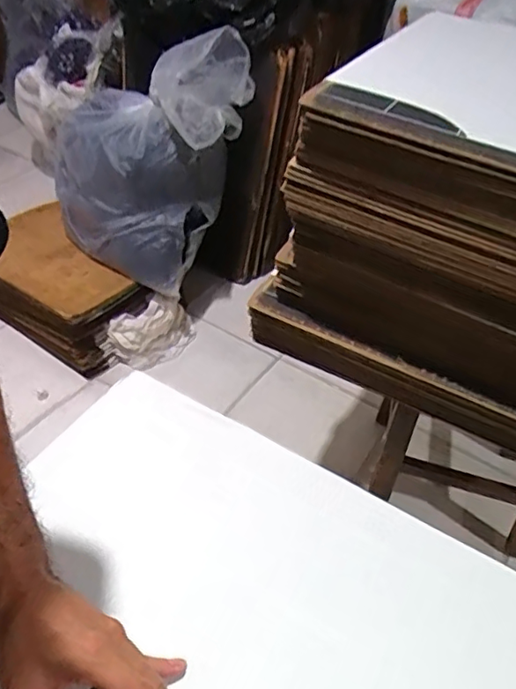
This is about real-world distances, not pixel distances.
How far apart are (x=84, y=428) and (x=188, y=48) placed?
1.209 metres

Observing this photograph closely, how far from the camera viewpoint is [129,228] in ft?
5.516

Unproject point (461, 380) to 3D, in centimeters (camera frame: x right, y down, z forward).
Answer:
(31.6, 5.5, 87.5)

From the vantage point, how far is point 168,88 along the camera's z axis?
1564mm

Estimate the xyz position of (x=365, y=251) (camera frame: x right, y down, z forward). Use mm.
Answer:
(156, -134, 815)

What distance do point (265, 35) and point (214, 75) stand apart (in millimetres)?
187

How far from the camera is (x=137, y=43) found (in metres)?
1.703

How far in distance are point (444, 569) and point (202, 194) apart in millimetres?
1393

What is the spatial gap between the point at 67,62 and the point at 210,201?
1.080 m

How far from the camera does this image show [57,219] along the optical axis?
6.254ft

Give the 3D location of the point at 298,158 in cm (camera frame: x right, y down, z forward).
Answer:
(5.7, -26.6, 80.5)

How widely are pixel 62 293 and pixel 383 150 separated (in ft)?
3.943

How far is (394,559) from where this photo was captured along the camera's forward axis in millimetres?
535

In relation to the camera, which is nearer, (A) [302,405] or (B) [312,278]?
(B) [312,278]

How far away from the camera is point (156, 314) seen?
179.9cm

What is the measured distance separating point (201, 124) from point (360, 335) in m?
0.969

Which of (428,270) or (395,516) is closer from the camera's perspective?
(395,516)

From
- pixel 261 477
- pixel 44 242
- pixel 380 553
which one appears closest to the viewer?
pixel 380 553

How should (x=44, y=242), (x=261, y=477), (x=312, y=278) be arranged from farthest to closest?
(x=44, y=242) → (x=312, y=278) → (x=261, y=477)

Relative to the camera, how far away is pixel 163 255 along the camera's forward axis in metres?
1.697

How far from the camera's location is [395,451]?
1.316m

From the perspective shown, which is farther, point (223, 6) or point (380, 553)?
point (223, 6)

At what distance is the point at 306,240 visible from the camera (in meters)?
0.860
